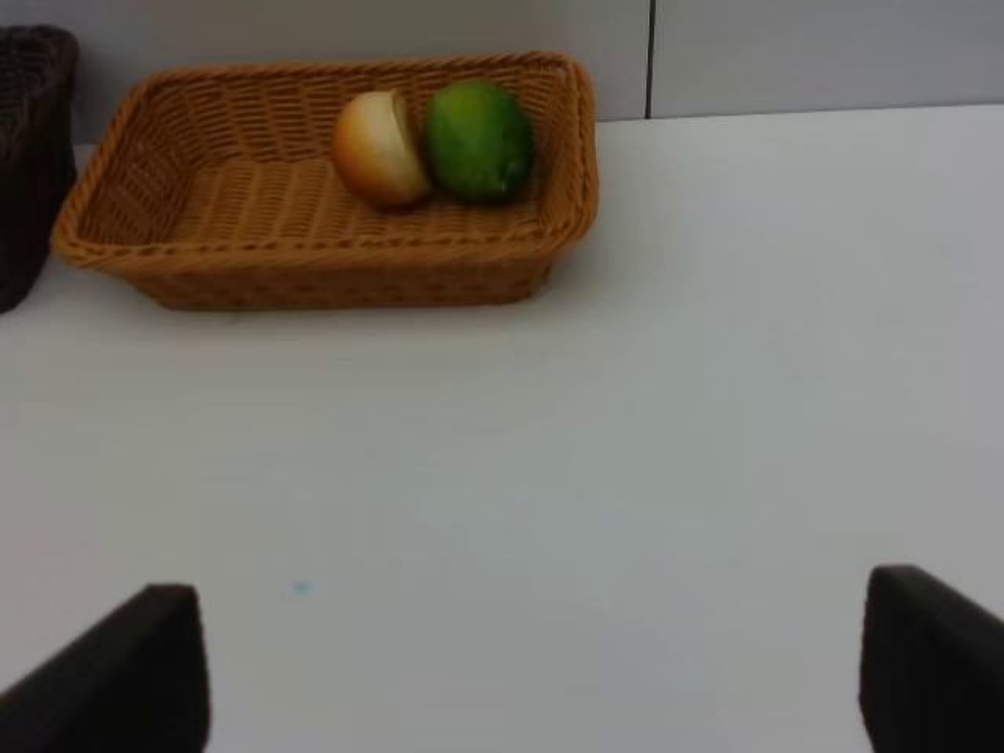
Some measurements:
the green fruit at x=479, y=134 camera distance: 0.52 m
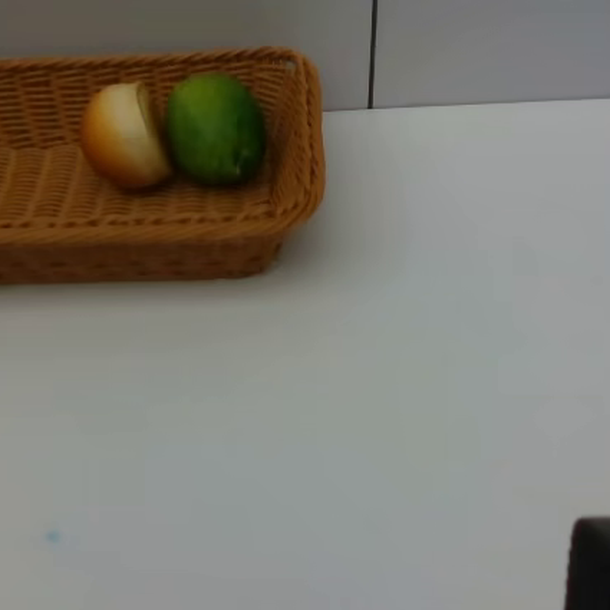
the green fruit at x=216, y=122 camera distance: 0.52 m
